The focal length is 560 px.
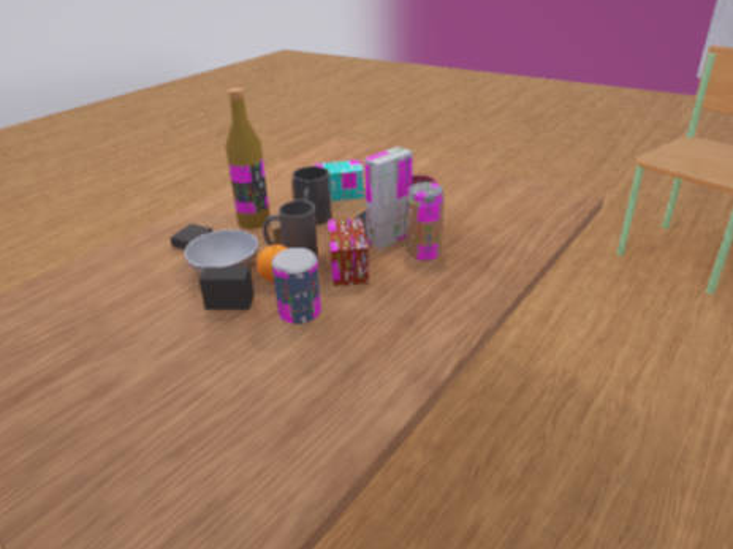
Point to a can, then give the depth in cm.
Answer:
(296, 285), 88.9 cm

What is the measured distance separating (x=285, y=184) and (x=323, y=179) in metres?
0.269

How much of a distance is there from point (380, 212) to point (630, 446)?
1.157 metres

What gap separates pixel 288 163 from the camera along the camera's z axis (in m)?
1.533

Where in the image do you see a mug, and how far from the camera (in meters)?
(295, 227), 1.038 meters

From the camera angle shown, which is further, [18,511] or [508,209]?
[508,209]

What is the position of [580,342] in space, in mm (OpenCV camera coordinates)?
(773, 243, 2109)

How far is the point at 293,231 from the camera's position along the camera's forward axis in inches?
41.11

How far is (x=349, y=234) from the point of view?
1.029 m

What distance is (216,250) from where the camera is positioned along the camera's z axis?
44.21 inches

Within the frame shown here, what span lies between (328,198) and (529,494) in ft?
3.284

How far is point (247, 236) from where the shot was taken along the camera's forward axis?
1.116m

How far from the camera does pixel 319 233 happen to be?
1.196 m

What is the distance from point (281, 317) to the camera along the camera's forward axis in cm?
94.3

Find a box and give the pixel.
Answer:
(387,196)

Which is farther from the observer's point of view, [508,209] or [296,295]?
[508,209]

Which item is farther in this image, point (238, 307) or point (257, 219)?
point (257, 219)

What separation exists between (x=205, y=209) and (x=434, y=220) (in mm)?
580

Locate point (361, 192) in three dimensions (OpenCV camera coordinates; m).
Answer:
(-0.012, -0.197, 1.323)

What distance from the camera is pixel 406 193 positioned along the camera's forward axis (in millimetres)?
1114
